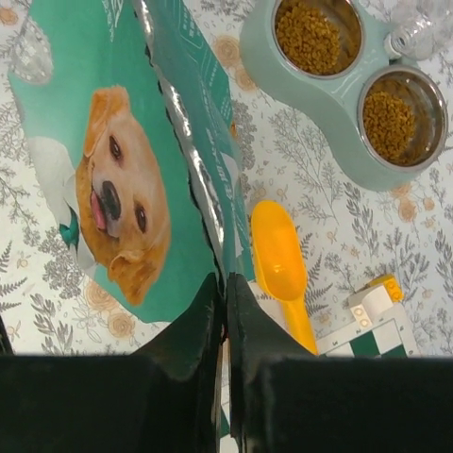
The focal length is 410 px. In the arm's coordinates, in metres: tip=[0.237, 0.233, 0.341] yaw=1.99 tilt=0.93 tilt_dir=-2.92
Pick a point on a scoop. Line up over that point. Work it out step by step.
Scoop: pixel (281, 274)
Where the gripper would land: (154, 255)
Offset right in the picture: about 0.142 m
Offset up in the picture: about -0.023 m
Picture right, in the arm's axes = (cos(yaw), sin(yaw)) = (cos(1.99), sin(1.99)) = (-0.407, 0.913)
Picture up, in the arm's axes = (-sin(yaw), cos(yaw)) = (-0.913, -0.407)
Move = offset right * picture right + offset up * picture up = 0.142 * (-0.407, 0.913) + (-0.023) * (-0.913, -0.407) = (-0.037, 0.139) m
New position = tip + move = (0.237, 0.233) + (-0.037, 0.139) = (0.200, 0.372) m
Distance to move = sqrt((-0.037)^2 + 0.139^2) = 0.144 m
Lined up before moving (within 0.02 m)? 0.144 >= 0.02, so no
